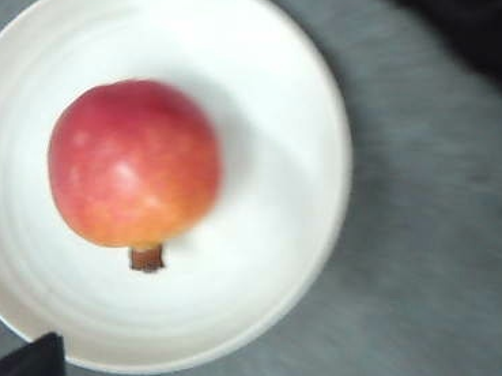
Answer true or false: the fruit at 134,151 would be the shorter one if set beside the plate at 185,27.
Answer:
True
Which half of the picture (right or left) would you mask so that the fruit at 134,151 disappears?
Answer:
Left
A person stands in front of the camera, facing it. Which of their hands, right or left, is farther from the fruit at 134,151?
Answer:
Left
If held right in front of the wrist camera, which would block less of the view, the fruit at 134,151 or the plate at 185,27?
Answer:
The fruit
